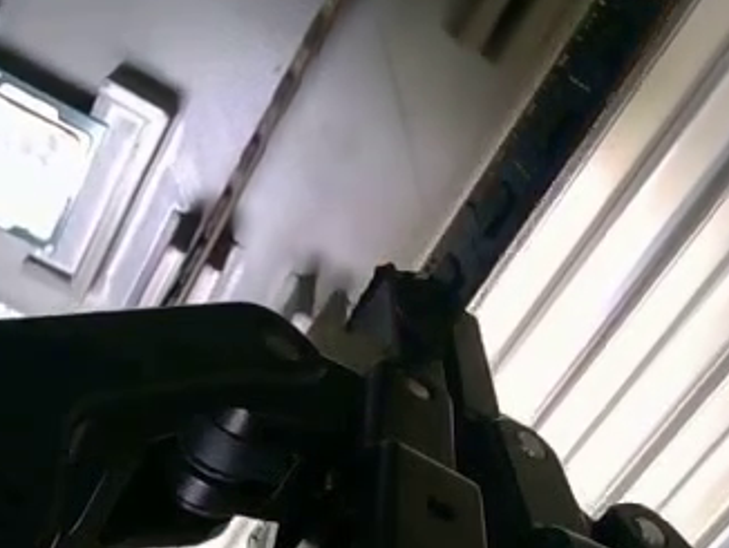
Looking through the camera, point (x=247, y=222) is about 0.242 m away.
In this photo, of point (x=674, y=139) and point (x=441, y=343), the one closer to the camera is point (x=441, y=343).
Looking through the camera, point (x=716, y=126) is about 0.241 m away.
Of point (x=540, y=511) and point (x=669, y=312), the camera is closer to point (x=540, y=511).
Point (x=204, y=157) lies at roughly 0.236 m from the camera.
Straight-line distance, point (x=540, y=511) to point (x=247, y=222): 0.153 m.
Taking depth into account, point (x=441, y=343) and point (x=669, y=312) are 0.143 m apart.
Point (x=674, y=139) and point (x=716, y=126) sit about 0.012 m from each other.
